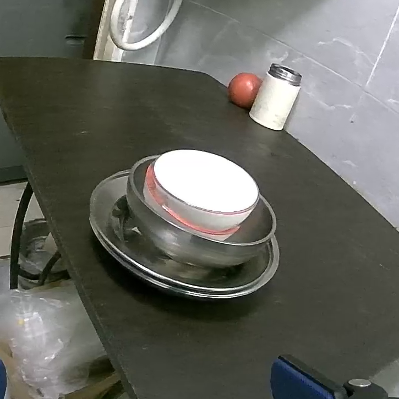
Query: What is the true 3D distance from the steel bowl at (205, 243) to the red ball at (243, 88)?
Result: 52.3 centimetres.
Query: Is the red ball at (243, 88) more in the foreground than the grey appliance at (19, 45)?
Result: Yes.
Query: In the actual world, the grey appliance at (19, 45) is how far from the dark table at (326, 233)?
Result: 116.8 centimetres.
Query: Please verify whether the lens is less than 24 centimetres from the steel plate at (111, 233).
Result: No.
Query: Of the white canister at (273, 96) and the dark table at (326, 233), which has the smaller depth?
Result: The dark table.
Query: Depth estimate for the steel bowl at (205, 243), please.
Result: 29.1 centimetres.
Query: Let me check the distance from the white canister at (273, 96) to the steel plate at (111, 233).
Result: 49.4 centimetres.
